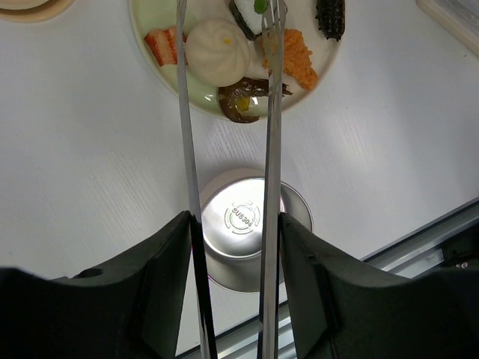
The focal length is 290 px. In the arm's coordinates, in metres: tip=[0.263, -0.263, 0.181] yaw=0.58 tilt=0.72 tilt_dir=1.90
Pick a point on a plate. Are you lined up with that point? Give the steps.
Plate: at (150, 14)
Where the gripper would land if lowered straight down: (204, 172)
Error right in the image ≈ -0.050 m
Error up in the image ≈ 0.150 m
Image right, in the arm's axes = (cos(yaw), sin(yaw)) = (cos(0.58), sin(0.58)) = (0.836, 0.548)
Image up, in the arm's axes = (-sin(yaw), cos(yaw)) = (-0.548, 0.836)
Move = error right * image right + error up * image up = -0.050 * (0.836, 0.548) + 0.150 * (-0.548, 0.836) = (-0.124, 0.098) m
New position = tip + move = (0.263, -0.263) + (-0.124, 0.098) = (0.139, -0.165) m
Length of the move = sqrt((-0.124)^2 + 0.098^2) = 0.158 m
Lined up (within 0.02 m)? 0.158 >= 0.02, so no
